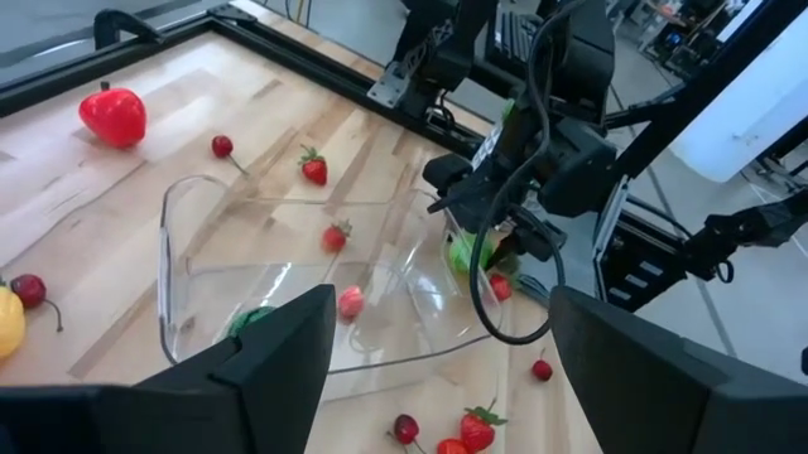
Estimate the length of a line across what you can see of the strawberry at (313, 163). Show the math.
Physical size ≈ 4.5 cm
Edges: (313, 148), (313, 182)
Apparent size = 182 - 148 = 34 px
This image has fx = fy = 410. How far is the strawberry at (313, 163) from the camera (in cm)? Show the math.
Distance from the camera = focal length · physical size / apparent size = 410 · 4.5 / 34 = 54.3 cm
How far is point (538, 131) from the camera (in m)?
0.39
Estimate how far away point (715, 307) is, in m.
2.43
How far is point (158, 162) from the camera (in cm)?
44.7
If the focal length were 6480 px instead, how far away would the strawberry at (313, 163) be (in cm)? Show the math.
Distance from the camera = focal length · physical size / apparent size = 6480 · 4.5 / 34 = 857.6 cm
